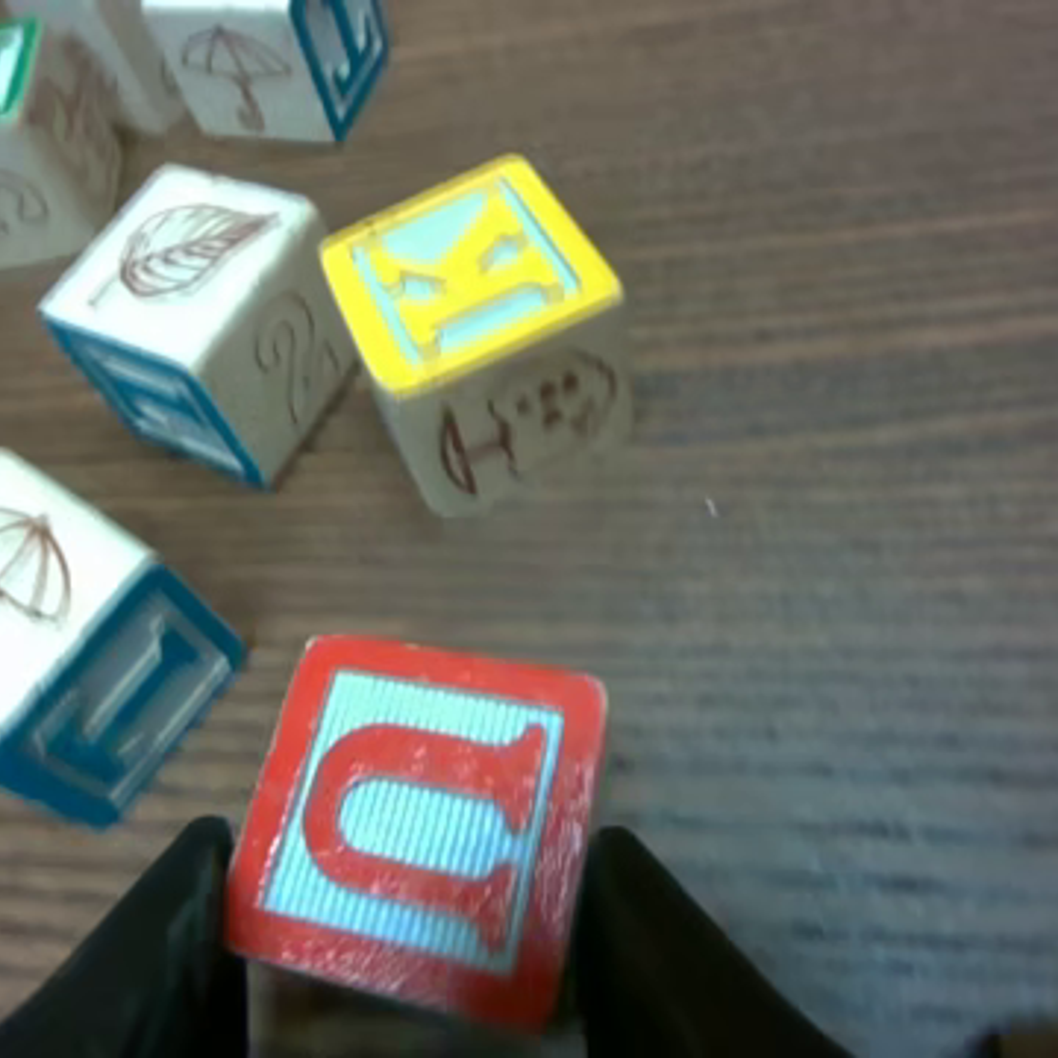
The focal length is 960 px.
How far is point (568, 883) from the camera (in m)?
0.081
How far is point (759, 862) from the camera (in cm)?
10.4
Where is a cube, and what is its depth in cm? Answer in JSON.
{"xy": [45, 648], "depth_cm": 10.2}
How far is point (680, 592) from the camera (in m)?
0.122
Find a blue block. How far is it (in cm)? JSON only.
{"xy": [116, 709], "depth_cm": 11.2}
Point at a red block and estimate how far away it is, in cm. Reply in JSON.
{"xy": [409, 847], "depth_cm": 8.3}
